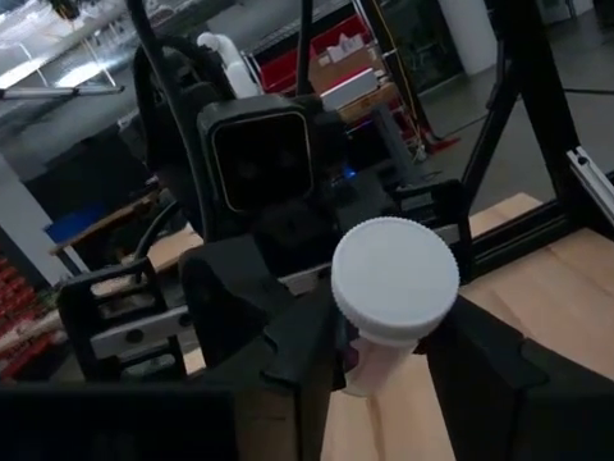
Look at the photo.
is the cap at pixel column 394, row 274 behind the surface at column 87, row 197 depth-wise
No.

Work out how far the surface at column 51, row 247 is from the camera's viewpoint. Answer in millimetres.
I'd say 4579 mm.

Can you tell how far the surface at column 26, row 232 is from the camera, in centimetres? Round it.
468 cm from the camera.

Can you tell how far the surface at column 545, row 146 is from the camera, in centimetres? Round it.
Roughly 48 cm from the viewpoint.

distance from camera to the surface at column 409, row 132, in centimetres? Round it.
About 380 cm.

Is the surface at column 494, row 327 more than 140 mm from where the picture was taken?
No.

